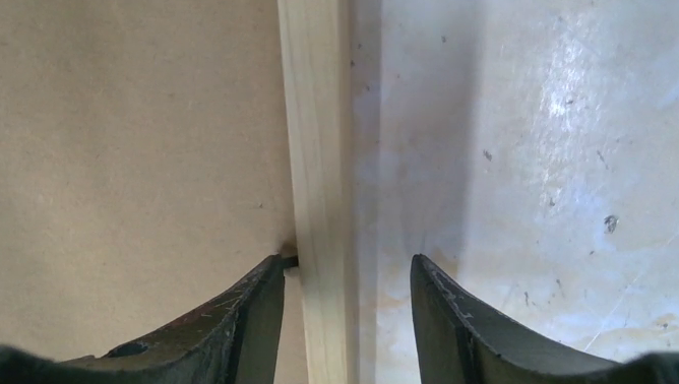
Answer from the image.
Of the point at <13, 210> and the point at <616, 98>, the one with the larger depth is the point at <13, 210>.
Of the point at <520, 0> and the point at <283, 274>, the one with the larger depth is the point at <283, 274>.
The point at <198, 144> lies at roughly 5.5 inches from the camera.
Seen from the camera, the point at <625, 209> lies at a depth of 5.0 inches.
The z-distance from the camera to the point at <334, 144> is 4.8 inches.
